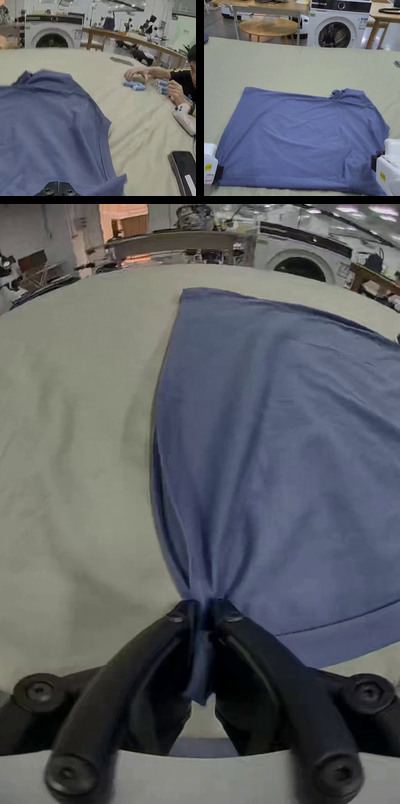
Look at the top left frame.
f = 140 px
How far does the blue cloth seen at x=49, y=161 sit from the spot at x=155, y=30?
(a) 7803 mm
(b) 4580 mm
b
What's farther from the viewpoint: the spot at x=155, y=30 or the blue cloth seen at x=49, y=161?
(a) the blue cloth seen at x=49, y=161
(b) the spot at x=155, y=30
b
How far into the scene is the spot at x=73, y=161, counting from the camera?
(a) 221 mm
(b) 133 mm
a
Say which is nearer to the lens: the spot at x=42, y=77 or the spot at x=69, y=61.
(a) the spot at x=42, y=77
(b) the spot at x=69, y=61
a
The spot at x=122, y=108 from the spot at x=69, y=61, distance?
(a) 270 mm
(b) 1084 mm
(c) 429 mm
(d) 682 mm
c
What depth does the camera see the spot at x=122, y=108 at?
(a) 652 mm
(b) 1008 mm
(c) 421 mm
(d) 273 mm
c
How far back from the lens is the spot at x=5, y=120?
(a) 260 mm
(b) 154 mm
a
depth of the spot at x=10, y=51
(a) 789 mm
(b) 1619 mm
a
